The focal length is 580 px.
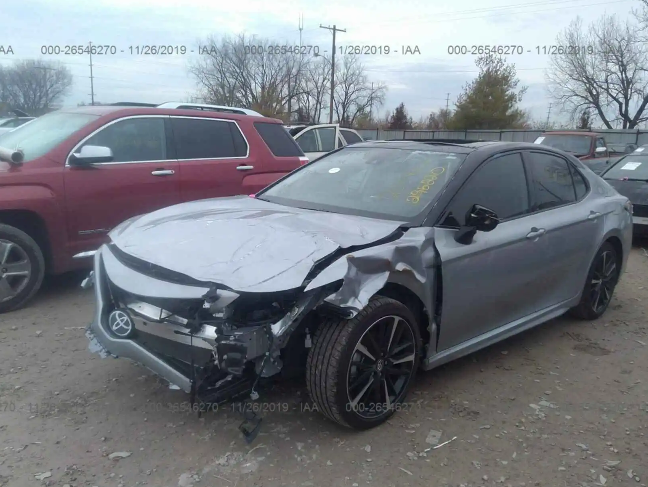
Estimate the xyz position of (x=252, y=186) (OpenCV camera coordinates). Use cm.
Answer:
(-83, -65, 670)

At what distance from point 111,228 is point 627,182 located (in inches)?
331

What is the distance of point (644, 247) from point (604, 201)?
496cm

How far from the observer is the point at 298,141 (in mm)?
12975

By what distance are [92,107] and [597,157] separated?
1241 cm

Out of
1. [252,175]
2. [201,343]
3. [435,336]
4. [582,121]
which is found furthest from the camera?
[582,121]

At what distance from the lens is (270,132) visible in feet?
23.5

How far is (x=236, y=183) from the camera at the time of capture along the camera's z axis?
6.56 meters

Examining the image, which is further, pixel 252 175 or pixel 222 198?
pixel 252 175

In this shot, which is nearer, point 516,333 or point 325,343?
point 325,343

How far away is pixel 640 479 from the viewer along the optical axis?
9.83ft

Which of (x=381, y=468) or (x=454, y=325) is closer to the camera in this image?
(x=381, y=468)

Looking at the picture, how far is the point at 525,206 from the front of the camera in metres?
4.34

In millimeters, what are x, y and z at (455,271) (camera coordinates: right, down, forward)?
(835, 179, 3621)

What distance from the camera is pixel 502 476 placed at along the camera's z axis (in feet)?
9.81

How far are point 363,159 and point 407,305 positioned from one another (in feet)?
4.83

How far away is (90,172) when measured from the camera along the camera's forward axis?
543cm

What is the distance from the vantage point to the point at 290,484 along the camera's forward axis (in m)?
2.86

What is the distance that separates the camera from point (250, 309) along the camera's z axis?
2.96 m

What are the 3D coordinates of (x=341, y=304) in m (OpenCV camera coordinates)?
(0.09, 0.31, 2.97)

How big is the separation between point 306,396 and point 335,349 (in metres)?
0.81

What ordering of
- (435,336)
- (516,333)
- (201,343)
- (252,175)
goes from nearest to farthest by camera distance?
(201,343) < (435,336) < (516,333) < (252,175)

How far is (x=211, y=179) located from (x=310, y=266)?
3663 mm
